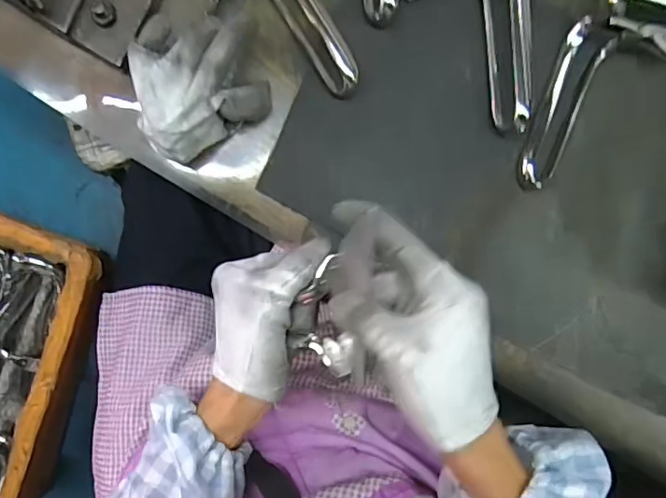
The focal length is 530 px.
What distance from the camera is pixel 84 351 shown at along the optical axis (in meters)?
0.51

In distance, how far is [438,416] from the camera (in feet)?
0.88

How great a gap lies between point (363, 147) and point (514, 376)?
21.9 cm

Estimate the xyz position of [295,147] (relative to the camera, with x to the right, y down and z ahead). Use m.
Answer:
(-0.032, -0.074, 0.423)

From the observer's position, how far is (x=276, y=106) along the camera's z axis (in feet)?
1.39

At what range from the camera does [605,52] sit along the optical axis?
43.7 cm

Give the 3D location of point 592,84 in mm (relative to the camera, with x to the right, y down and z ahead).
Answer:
(184, -115, 442)

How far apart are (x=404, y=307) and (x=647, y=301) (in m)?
0.27

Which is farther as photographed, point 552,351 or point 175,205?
point 175,205

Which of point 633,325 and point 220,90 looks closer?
point 220,90

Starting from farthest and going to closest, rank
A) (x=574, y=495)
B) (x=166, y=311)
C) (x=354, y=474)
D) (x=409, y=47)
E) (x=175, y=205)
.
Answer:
(x=175, y=205), (x=166, y=311), (x=409, y=47), (x=354, y=474), (x=574, y=495)

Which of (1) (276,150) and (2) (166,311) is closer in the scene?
(1) (276,150)

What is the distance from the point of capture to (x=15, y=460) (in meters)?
0.48

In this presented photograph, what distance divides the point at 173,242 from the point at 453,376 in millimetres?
366

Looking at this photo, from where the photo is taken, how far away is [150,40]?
0.35m

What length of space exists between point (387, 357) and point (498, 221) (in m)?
0.20

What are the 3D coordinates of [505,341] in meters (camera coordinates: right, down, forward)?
(0.136, 0.078, 0.445)

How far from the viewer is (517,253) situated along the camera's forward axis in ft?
1.44

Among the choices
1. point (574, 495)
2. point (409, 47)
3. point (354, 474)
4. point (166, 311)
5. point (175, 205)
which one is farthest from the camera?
point (175, 205)

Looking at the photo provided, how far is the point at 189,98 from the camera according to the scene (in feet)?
1.17

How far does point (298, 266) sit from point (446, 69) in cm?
19.6

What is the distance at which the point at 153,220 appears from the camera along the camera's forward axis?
568mm

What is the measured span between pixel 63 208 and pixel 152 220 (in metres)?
0.74
